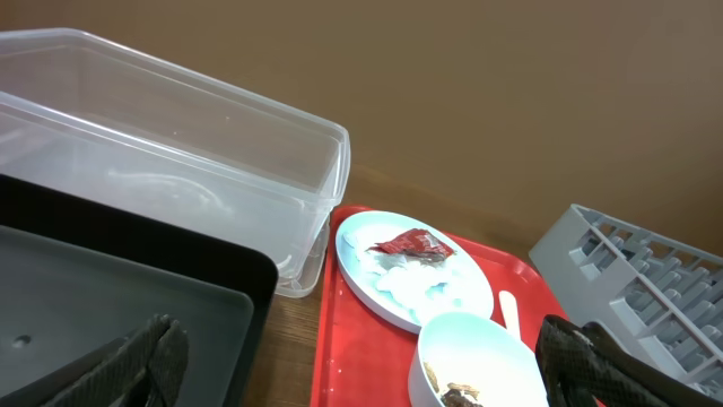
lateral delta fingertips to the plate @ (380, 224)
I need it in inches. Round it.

1 right

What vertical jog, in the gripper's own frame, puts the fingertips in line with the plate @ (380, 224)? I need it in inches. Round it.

6 down

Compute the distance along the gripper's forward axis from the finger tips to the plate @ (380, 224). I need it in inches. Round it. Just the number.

13

